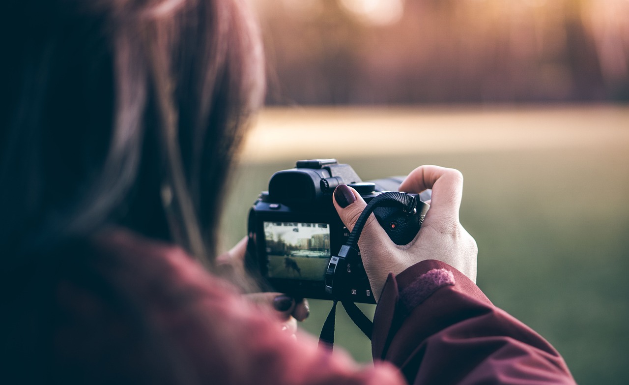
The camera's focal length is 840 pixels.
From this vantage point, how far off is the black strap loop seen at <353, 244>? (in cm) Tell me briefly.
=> About 56.2 cm.
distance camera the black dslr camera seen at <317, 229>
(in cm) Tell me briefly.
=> Approximately 62.6 cm.
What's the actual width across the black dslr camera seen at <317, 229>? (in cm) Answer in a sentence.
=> It's about 10.9 cm across.
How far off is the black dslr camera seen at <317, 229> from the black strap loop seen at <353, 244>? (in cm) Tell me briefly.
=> Roughly 6.8 cm.
